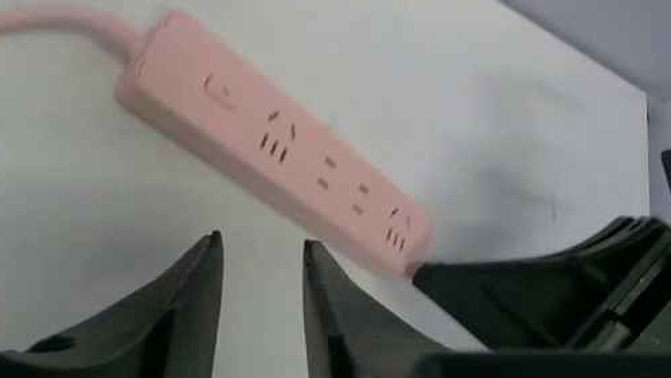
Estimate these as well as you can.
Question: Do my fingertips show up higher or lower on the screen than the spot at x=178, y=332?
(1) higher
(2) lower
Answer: (1)

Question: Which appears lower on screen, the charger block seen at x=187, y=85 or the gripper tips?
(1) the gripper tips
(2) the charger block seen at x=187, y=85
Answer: (1)

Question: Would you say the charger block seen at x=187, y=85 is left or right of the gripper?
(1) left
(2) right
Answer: (1)

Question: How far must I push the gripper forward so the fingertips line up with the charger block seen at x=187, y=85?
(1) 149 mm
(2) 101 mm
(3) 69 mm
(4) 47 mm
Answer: (2)

